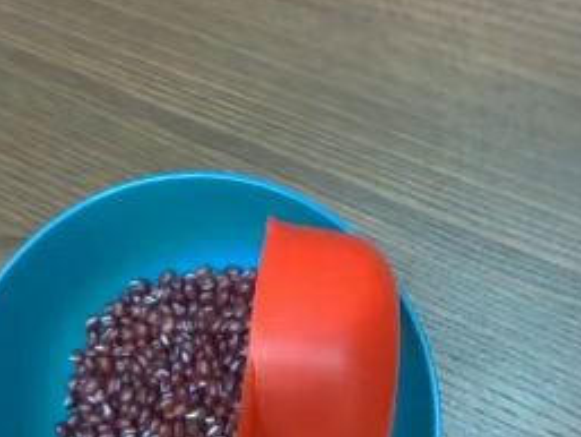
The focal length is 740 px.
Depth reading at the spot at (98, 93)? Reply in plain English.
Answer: The estimated depth of the spot at (98, 93) from the camera is 39.2 cm.
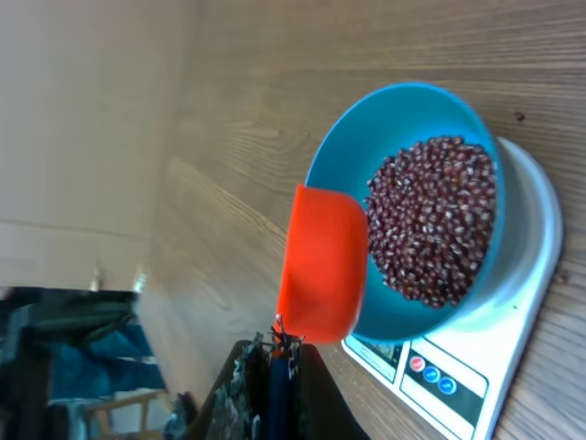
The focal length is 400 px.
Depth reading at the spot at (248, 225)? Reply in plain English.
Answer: The estimated depth of the spot at (248, 225) from the camera is 60.6 cm.
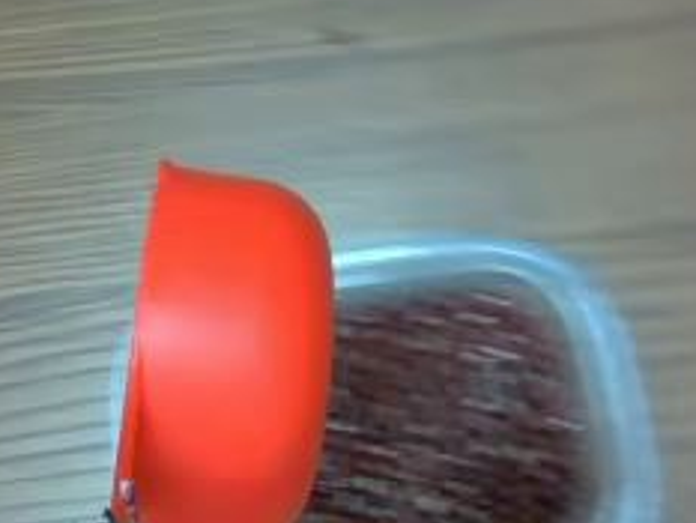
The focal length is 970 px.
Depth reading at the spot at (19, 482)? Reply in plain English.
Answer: The estimated depth of the spot at (19, 482) from the camera is 37.3 cm.
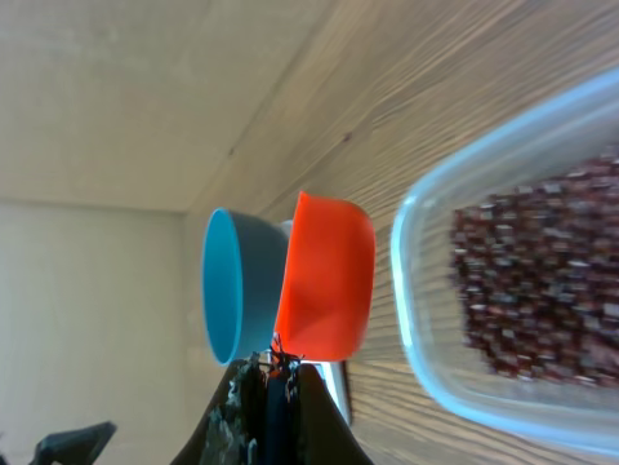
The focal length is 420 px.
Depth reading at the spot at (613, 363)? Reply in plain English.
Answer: The estimated depth of the spot at (613, 363) from the camera is 17.1 cm.
